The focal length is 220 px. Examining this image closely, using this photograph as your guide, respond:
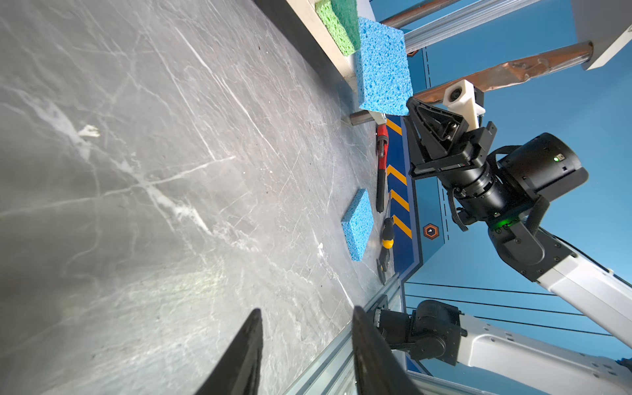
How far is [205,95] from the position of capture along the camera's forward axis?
0.16 meters

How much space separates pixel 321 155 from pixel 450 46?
723 mm

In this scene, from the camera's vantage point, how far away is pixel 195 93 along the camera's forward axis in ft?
0.52

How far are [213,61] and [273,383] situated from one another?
0.26 metres

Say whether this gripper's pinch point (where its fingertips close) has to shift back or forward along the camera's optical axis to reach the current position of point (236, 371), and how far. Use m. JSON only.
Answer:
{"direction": "back", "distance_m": 0.033}

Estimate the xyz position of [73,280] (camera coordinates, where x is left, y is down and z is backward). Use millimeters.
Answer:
(105, 36, -99)

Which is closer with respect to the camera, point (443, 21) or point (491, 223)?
point (491, 223)

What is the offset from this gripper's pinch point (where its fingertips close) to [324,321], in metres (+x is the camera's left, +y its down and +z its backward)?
(-0.020, 0.101, -0.184)

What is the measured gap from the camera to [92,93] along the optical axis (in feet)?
0.36

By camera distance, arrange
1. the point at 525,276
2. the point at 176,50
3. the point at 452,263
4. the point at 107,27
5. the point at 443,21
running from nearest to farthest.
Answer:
the point at 107,27 → the point at 176,50 → the point at 525,276 → the point at 452,263 → the point at 443,21

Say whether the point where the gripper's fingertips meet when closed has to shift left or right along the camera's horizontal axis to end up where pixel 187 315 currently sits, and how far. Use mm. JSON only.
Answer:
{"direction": "left", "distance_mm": 76}

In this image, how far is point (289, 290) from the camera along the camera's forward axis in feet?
0.74

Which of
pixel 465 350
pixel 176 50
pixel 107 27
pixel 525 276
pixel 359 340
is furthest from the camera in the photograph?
pixel 465 350

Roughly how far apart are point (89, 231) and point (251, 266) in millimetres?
107

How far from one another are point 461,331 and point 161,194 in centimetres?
45.7

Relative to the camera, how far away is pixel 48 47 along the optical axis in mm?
99

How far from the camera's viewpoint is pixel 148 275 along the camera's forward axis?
0.406ft

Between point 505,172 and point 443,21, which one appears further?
point 443,21

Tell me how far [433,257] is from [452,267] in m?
0.05

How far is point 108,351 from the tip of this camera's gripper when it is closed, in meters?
0.10

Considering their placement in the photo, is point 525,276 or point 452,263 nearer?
point 525,276

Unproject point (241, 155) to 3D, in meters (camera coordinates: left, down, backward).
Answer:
(0.058, -0.031, -0.188)

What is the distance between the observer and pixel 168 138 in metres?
0.14

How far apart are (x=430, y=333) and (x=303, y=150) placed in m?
0.36

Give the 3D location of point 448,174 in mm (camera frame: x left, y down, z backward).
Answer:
(-188, -25, -298)

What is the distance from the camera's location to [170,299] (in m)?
0.13

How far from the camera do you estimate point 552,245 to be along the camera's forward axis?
282 millimetres
